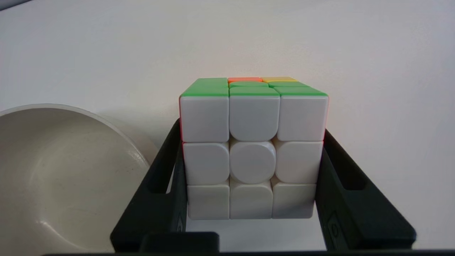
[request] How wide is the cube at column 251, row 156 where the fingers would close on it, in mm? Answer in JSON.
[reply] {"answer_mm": 20}
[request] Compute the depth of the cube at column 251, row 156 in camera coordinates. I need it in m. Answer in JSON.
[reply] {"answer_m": 0.099}
